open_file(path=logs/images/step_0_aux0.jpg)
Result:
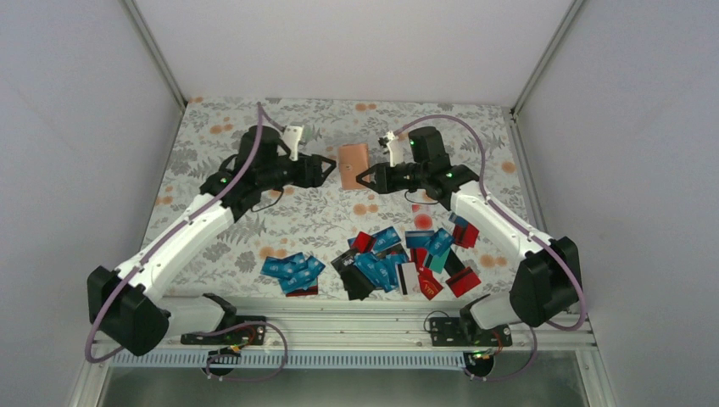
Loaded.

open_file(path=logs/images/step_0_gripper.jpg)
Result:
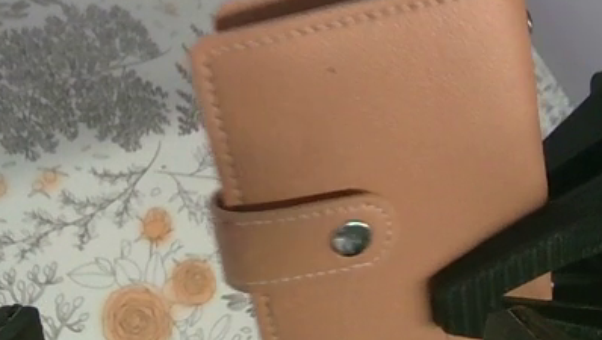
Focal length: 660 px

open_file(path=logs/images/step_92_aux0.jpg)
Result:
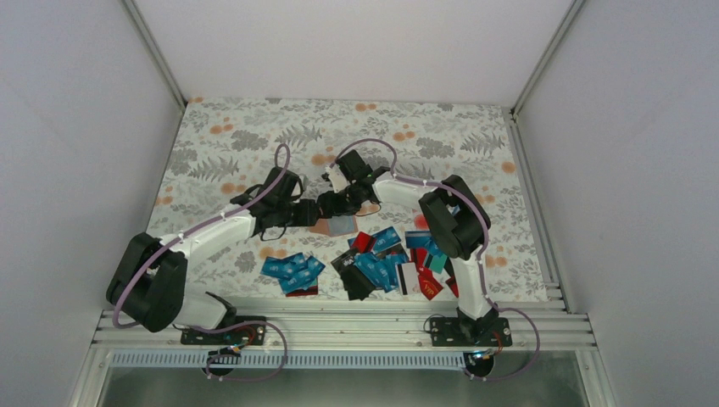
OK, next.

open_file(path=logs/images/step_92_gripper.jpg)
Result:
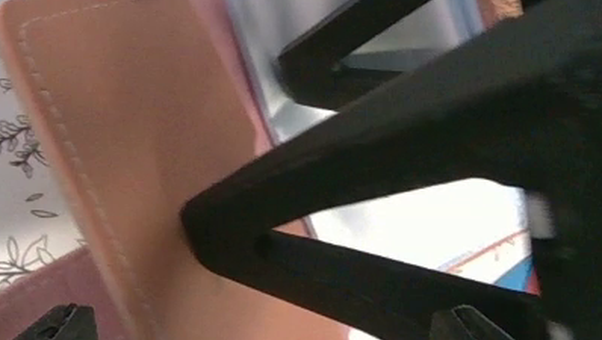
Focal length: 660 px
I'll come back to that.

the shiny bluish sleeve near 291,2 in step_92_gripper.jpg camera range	17.6 cm.
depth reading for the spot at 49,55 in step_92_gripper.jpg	10.4 cm.
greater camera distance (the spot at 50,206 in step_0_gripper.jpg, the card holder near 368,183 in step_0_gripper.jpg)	The spot at 50,206 in step_0_gripper.jpg.
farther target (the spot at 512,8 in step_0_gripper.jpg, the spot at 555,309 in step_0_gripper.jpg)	The spot at 555,309 in step_0_gripper.jpg.
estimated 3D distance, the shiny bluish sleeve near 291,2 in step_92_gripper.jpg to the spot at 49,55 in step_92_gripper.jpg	8.6 cm.
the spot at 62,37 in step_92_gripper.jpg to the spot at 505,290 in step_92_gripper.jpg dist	8.5 cm.
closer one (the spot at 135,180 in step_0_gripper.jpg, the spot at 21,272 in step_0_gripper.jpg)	The spot at 21,272 in step_0_gripper.jpg.
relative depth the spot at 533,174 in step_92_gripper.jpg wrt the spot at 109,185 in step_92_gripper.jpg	-3.3 cm.
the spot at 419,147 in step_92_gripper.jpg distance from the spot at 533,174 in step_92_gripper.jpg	1.4 cm.
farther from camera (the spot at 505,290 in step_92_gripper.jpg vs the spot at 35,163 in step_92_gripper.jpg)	The spot at 35,163 in step_92_gripper.jpg.
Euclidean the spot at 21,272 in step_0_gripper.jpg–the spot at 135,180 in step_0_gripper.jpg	8.4 cm.
